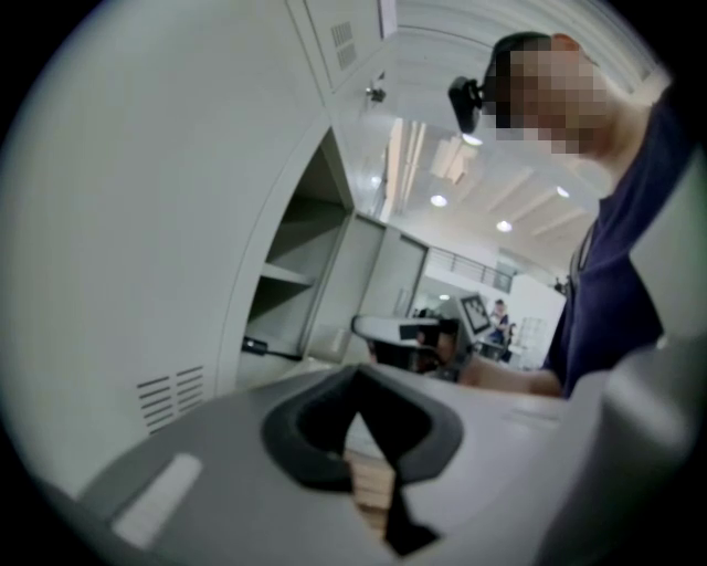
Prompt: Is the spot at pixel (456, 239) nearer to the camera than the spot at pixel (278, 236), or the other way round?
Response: The spot at pixel (278, 236).

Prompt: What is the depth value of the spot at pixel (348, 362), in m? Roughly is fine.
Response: 0.4m.

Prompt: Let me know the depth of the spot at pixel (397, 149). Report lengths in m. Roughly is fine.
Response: 3.4m.

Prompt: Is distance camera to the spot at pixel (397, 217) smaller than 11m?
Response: Yes.

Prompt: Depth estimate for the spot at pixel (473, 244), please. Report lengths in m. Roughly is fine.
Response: 5.3m.

